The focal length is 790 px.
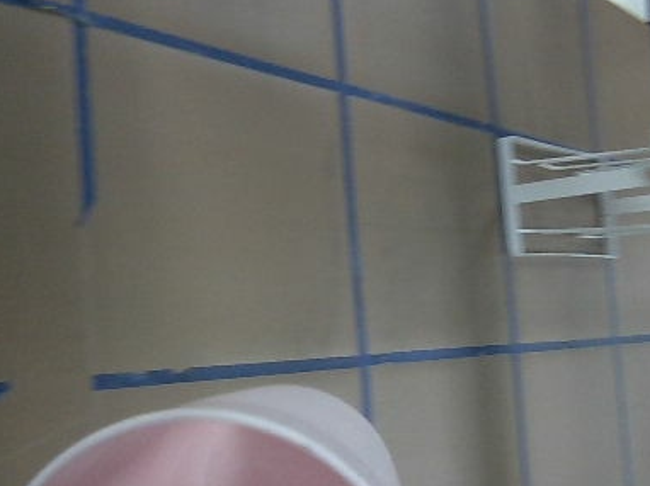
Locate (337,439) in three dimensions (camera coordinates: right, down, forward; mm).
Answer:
(3, 41, 164)

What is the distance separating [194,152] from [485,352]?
0.839 ft

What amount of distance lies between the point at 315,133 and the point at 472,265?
155 millimetres

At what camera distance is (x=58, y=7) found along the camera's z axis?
43.6cm

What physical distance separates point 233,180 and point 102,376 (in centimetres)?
13.6

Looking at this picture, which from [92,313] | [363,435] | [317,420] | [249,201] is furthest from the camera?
[249,201]

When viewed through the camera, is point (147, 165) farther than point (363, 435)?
Yes

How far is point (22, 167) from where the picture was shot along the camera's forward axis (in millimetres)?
421

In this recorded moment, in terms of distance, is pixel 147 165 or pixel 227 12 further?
pixel 227 12

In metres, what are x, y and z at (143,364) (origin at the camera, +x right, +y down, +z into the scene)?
(-0.101, 0.068, 0.441)

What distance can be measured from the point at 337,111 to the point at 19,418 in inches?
10.46

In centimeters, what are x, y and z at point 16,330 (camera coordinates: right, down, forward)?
(-16.0, 4.6, 41.3)

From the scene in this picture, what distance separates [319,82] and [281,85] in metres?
0.03

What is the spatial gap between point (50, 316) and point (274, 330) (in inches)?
5.11

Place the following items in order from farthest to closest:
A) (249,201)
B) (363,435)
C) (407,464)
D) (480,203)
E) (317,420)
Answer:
(480,203), (407,464), (249,201), (363,435), (317,420)

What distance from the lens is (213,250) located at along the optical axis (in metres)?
0.47

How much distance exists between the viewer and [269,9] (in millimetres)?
499

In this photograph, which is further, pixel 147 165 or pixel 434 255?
pixel 434 255

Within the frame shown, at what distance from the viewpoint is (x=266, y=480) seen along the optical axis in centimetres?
21.3

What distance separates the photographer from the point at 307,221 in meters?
0.50

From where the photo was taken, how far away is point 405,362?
20.79 inches

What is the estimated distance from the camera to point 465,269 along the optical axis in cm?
56.5

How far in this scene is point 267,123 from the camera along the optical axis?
0.49m
